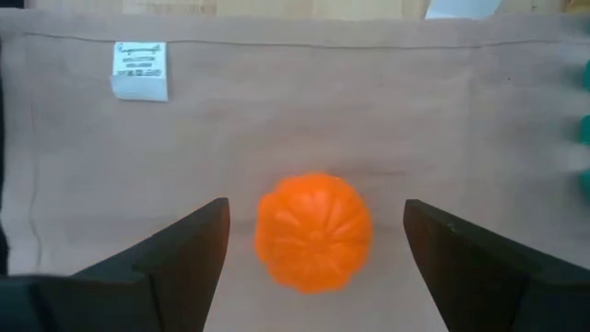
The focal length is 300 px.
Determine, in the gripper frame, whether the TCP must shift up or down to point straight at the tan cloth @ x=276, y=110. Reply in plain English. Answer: To aim directly at the tan cloth @ x=276, y=110, the end effector must shift, in its own frame, up.
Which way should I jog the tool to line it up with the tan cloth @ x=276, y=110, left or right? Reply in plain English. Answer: Relative to my fingers, the tan cloth is on my left.
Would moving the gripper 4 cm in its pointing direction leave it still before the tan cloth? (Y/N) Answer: Y
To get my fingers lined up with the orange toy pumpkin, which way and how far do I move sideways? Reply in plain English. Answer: The lateral offset of the orange toy pumpkin from the gripper fingertips is 0.3 cm left.
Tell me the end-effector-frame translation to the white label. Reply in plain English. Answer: The three-part move needed to put the fingertips on the white label is 8.5 cm left, 4.8 cm up and 5.5 cm forward.
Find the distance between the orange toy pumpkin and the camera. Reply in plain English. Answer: The orange toy pumpkin sits 11.4 cm from the camera.
